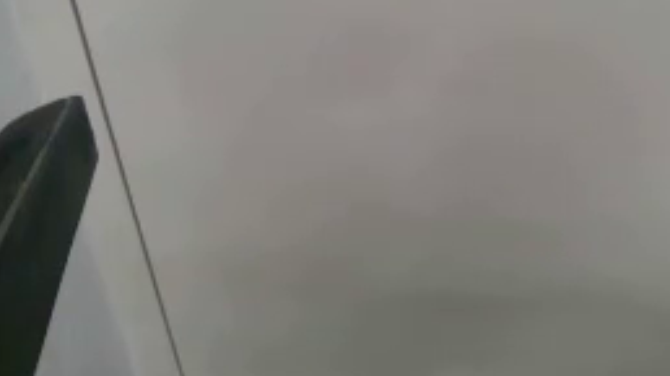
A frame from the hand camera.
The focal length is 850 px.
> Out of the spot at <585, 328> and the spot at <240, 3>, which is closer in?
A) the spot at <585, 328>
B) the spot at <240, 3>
B
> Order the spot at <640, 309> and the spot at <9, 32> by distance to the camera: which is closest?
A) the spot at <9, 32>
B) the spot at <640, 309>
A
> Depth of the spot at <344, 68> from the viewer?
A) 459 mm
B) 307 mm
A
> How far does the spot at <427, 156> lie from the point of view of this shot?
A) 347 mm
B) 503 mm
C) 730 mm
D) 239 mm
B
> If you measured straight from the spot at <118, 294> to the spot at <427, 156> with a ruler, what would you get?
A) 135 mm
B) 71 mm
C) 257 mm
C
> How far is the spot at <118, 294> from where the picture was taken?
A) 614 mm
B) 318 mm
A
